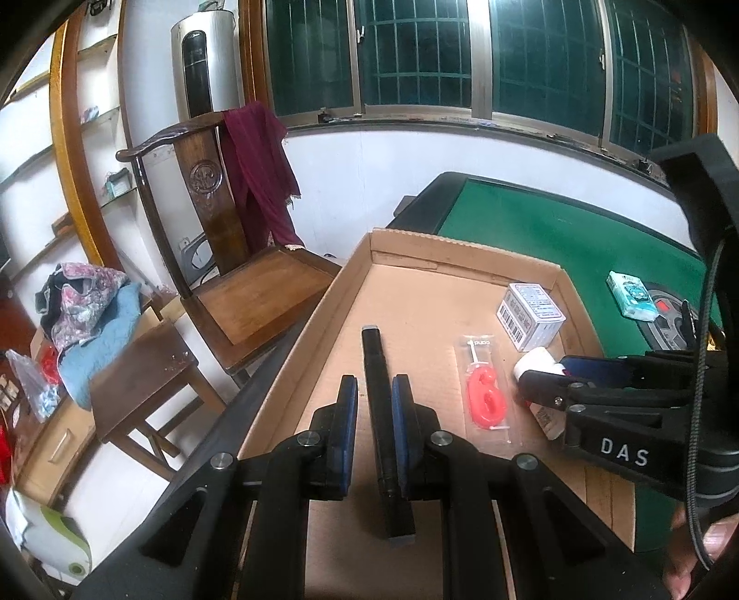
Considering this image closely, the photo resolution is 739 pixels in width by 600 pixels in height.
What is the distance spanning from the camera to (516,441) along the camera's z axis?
134 millimetres

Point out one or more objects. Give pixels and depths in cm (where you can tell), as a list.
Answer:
- white printed box (531, 314): 17.0 cm
- shallow cardboard tray (462, 252): 24.0 cm
- maroon cloth (263, 167): 68.5 cm
- teal packet (633, 296)
- long black bar (381, 393): 14.2 cm

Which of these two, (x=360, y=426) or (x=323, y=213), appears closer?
(x=360, y=426)

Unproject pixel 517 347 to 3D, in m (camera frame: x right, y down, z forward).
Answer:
(0.109, 0.026, 0.187)

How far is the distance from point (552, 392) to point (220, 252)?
81.9 centimetres

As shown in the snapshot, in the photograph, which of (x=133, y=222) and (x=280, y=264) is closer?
(x=280, y=264)

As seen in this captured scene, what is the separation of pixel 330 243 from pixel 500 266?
4.813 ft

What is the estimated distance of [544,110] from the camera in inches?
32.64

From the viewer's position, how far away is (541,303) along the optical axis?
17.5 centimetres

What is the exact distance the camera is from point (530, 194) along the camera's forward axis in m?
0.495

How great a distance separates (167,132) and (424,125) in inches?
38.98

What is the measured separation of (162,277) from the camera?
128.1 centimetres

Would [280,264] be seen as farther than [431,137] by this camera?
No

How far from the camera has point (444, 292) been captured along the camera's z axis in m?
0.238

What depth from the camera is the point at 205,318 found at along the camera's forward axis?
620mm

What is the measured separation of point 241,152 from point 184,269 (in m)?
1.074

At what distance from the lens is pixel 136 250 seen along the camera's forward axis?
1.102 metres

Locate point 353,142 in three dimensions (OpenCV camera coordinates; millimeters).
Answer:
(-74, -810, 1173)
